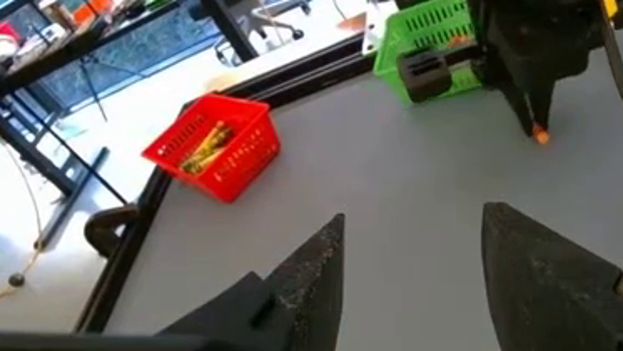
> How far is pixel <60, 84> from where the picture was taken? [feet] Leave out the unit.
11.9
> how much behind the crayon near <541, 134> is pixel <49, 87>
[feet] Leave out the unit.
10.5
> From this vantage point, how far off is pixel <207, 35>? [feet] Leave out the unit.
11.4
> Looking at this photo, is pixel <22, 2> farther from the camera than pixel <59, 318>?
Yes.
